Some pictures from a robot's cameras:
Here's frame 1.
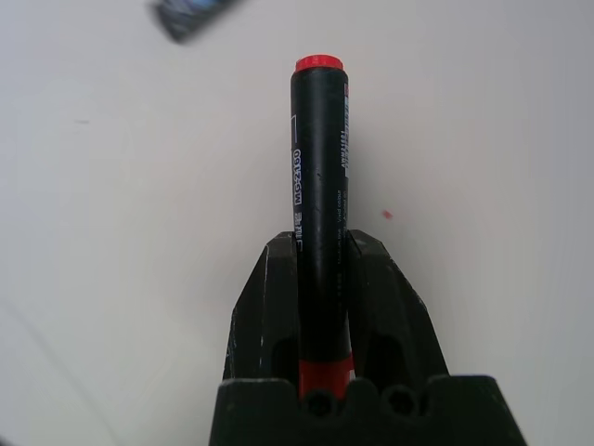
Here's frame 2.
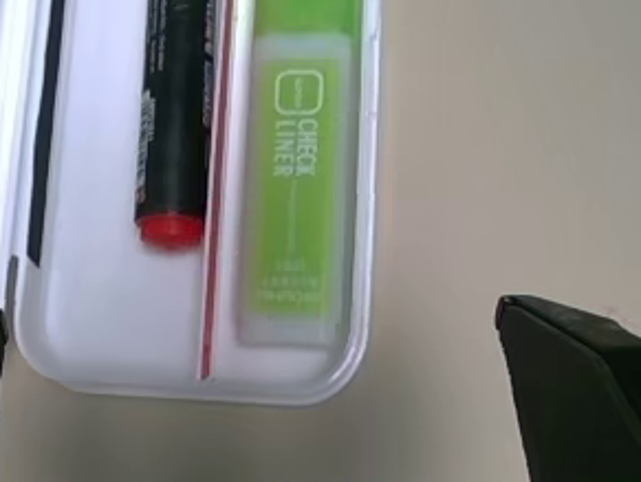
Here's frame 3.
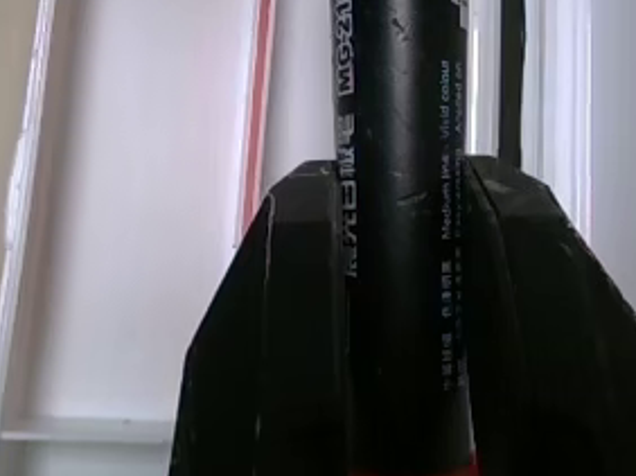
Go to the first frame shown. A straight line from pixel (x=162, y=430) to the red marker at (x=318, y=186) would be 157 millimeters long.
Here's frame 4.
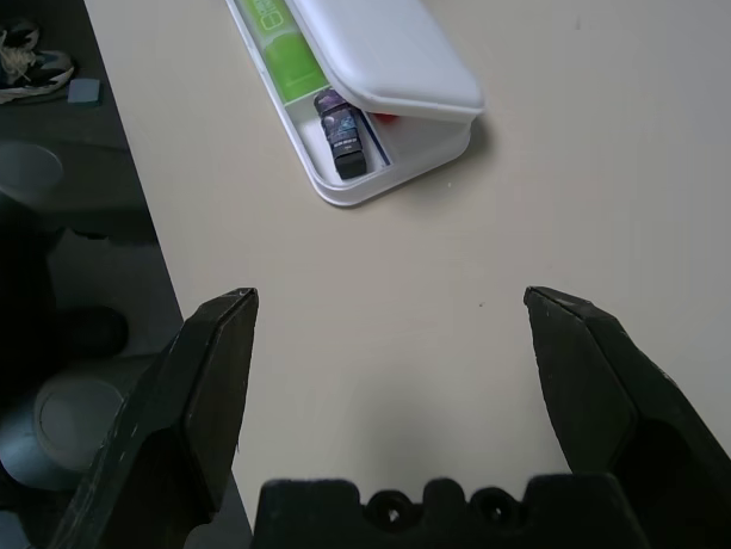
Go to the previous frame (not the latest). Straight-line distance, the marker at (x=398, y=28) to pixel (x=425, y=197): 20 millimeters.
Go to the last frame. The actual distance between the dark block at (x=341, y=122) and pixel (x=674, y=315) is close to 178 millimeters.
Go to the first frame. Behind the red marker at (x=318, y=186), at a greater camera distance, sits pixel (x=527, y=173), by 117 millimeters.
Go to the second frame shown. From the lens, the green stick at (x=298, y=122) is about 215 millimeters away.
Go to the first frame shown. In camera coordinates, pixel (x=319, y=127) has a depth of 103 millimeters.
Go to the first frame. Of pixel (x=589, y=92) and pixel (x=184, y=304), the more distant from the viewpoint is pixel (x=589, y=92).
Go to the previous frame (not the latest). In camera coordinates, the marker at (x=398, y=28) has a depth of 103 millimeters.
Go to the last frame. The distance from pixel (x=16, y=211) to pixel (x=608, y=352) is 471 millimeters.
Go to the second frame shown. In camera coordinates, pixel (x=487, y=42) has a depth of 234 millimeters.
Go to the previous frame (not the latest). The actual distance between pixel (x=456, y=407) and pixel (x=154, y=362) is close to 59 millimeters.
